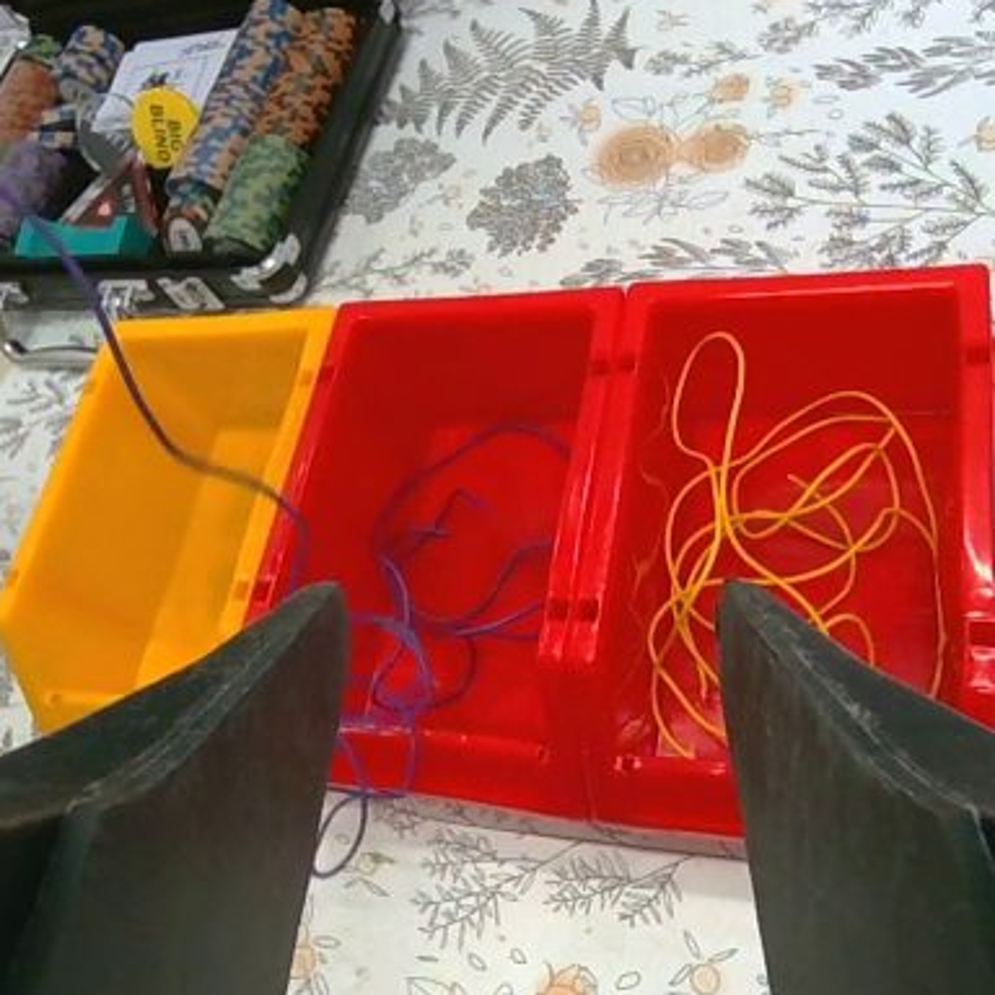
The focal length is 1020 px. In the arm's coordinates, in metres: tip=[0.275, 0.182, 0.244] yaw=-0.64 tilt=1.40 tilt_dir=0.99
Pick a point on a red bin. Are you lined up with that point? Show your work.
Red bin: pixel (985, 496)
Where the gripper would land if it went straight down: (780, 857)
Error right in the image ≈ 0.080 m
Error up in the image ≈ 0.081 m
Image right, in the arm's axes = (cos(yaw), sin(yaw)) = (cos(-0.64), sin(-0.64)) = (0.802, -0.597)
Image up, in the arm's axes = (-sin(yaw), cos(yaw)) = (0.597, 0.802)
Move = error right × image right + error up × image up = 0.080 × (0.802, -0.597) + 0.081 × (0.597, 0.802) = (0.113, 0.017) m
New position = tip + move = (0.275, 0.182) + (0.113, 0.017) = (0.388, 0.199) m
Distance to move = √(0.113² + 0.017²) = 0.114 m
Lined up (within 0.02 m)? 0.114 ≥ 0.02, so no
